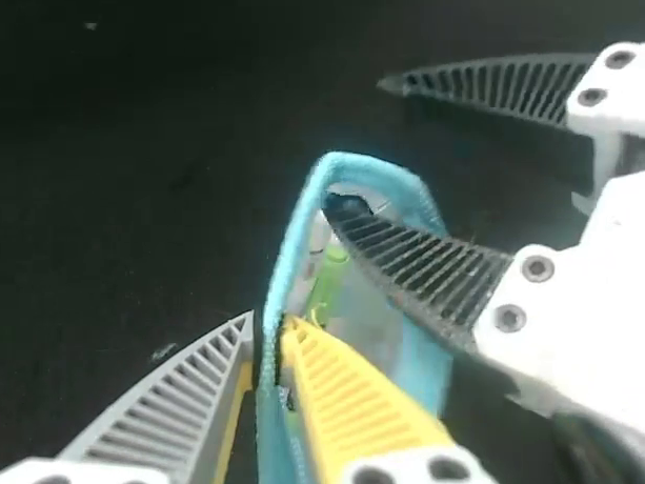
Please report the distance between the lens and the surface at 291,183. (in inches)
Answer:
15.0 in, roughly.
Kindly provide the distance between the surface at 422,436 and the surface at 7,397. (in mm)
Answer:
My estimate is 313 mm.
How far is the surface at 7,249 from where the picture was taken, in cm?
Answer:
About 33.2 cm.
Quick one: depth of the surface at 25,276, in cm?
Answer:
It's 32.7 cm away.
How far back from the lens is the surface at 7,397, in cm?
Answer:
About 30.0 cm from the camera.
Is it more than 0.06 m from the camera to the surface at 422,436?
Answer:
yes
